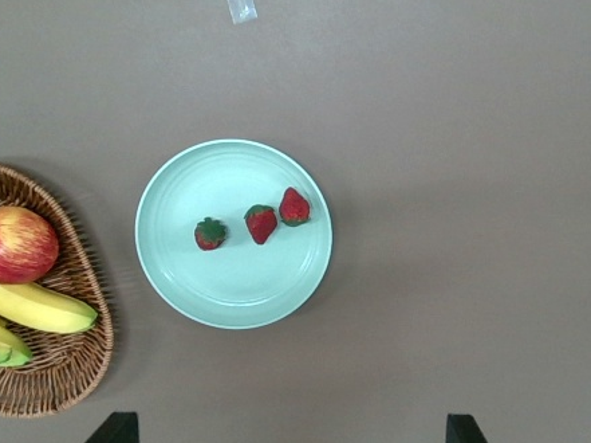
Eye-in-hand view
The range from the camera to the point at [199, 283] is 55.7 cm.
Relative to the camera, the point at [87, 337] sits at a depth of 56.3 cm.
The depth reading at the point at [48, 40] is 51.2 cm.
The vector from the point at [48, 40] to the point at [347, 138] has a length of 30.3 cm.
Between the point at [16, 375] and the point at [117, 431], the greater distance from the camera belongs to the point at [16, 375].
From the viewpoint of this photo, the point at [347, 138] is 52.8 cm away.
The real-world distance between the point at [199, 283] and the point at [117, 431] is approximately 42.4 cm.
